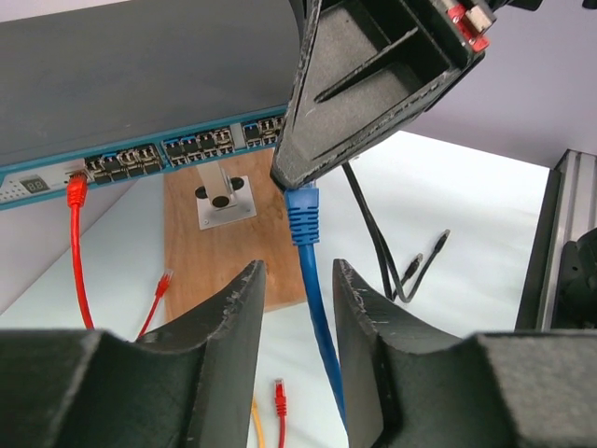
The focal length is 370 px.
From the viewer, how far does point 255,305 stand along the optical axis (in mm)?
121

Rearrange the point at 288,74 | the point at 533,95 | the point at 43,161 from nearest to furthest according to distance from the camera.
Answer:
the point at 43,161 → the point at 288,74 → the point at 533,95

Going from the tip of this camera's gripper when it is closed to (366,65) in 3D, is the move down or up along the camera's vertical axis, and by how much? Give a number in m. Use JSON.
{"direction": "up", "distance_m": 0.084}

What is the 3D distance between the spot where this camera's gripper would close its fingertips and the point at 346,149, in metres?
0.053

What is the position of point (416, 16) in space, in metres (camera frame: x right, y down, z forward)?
(0.047, -0.086, 0.148)

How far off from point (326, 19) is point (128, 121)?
0.226 meters

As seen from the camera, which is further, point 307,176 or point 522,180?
point 522,180

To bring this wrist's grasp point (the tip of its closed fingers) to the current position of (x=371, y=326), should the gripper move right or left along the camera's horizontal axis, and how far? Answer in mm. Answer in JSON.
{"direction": "right", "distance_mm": 18}

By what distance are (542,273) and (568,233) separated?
9.0 centimetres

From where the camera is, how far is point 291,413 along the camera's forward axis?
448mm

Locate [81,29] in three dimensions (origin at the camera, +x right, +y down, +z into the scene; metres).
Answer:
(-0.260, -0.233, 0.426)

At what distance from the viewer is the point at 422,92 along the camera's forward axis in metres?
0.145

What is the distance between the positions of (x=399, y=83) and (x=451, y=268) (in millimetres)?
448

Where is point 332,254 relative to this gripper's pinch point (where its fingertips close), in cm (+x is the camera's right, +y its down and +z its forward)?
(5.1, 2.6, 42.9)

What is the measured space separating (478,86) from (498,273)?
349 millimetres

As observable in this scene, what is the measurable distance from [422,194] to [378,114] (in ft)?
1.676

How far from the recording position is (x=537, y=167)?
2.116ft

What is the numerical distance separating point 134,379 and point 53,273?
694 millimetres

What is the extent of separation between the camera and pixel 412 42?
0.152 meters

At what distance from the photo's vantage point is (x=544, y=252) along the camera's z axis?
1.801ft

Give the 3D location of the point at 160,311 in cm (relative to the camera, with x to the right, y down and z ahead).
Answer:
(-21.1, 12.6, 54.3)

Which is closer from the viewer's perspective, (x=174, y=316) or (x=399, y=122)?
(x=399, y=122)

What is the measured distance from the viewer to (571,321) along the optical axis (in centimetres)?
47.4

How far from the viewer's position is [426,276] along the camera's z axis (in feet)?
1.774

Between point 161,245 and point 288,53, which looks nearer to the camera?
point 288,53

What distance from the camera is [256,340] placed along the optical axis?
12.2 cm

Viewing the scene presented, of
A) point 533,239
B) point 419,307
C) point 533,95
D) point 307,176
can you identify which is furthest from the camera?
point 533,95
